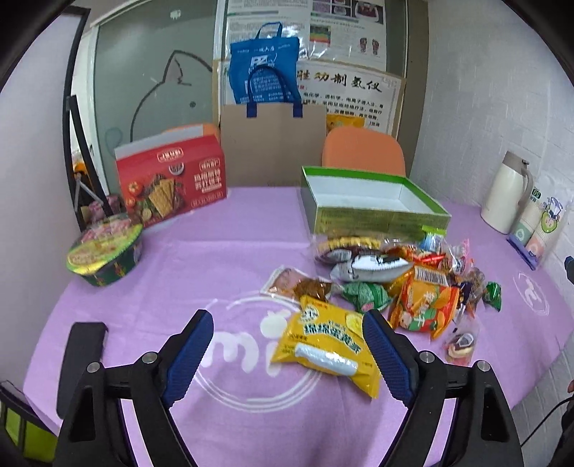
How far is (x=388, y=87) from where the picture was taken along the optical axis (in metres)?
0.81

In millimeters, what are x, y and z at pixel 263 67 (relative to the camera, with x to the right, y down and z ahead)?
(-102, -750, 662)

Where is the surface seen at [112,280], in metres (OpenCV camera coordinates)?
(-0.272, 0.043, 0.260)

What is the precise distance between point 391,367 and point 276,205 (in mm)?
425

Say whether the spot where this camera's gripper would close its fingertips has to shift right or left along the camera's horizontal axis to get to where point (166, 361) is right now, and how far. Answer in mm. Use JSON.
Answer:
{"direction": "left", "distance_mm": 43}

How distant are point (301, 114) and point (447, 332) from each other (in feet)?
2.75

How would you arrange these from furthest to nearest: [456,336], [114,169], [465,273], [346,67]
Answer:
[114,169]
[346,67]
[465,273]
[456,336]

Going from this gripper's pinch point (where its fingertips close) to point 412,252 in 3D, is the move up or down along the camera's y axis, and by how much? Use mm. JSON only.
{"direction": "up", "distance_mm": 35}

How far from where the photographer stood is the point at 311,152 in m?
0.83

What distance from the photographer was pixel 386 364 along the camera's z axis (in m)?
0.08

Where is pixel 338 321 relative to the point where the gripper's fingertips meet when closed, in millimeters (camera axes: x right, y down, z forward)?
(50, 34, 80)

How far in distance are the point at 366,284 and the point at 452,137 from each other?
98.3 centimetres

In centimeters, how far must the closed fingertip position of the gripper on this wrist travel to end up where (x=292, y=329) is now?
8.6

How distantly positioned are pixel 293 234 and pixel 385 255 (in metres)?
0.18

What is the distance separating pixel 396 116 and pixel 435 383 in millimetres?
1276

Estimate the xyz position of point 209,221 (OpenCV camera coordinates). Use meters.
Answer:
(-0.154, -0.061, 0.409)

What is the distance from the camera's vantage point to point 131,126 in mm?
880

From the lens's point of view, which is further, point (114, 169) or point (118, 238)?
point (114, 169)

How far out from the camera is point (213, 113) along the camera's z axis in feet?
2.88

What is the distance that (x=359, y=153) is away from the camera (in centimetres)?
74.3

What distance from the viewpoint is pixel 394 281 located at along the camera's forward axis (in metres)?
0.24

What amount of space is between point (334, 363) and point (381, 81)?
121.2cm

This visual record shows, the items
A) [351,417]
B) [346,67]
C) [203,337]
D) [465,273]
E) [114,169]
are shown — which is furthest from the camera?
[114,169]

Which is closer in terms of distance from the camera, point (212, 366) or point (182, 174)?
point (212, 366)

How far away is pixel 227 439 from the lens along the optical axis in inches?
5.37

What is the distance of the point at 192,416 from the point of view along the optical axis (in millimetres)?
148
